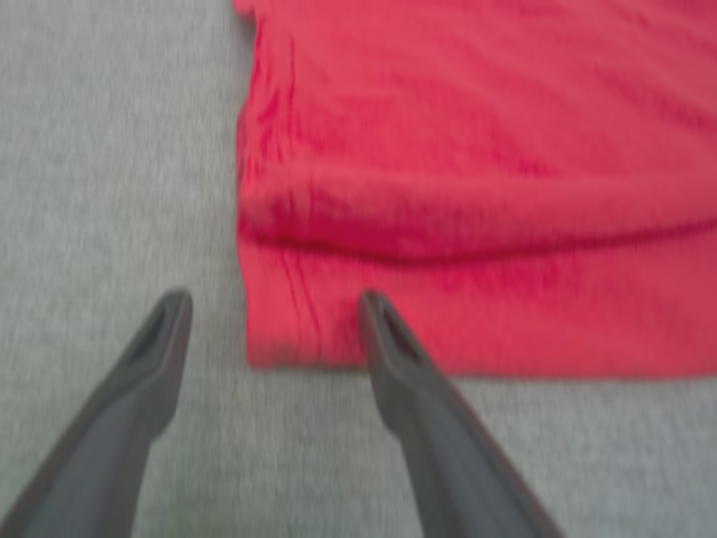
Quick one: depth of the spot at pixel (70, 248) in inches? 4.8 inches
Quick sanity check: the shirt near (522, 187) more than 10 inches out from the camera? No
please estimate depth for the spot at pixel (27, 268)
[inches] 4.6 inches
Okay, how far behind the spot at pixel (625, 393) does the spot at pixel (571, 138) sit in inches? 1.7 inches
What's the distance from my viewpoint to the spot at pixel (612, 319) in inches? 5.9 inches
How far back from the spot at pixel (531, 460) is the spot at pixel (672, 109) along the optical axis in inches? 3.1 inches
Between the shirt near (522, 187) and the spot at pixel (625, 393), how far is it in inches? 2.7 inches
